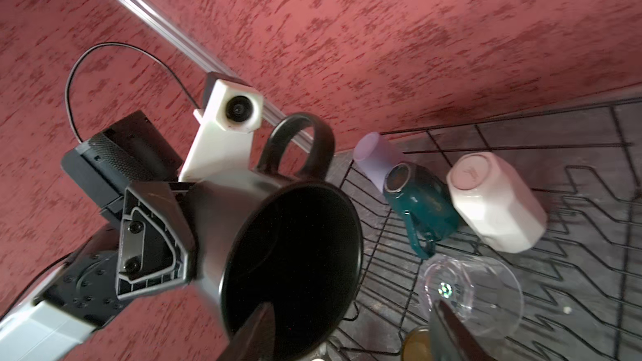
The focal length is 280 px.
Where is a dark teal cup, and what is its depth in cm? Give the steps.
Position in the image: (416, 193)
Endpoints: (400, 163), (441, 239)
Span in the image = √((441 - 400)² + (239 - 163)²) = 86 px
True span ≈ 12.2 cm
Depth = focal length × true span / span in the image = 280 × 12.2 / 86 = 39.7 cm
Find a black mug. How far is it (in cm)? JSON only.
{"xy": [296, 268], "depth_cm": 17.8}
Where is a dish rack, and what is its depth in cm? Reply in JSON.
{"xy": [613, 346], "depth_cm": 26.5}
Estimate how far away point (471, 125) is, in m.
0.550
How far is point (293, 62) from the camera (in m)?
0.644
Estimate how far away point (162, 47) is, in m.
0.715
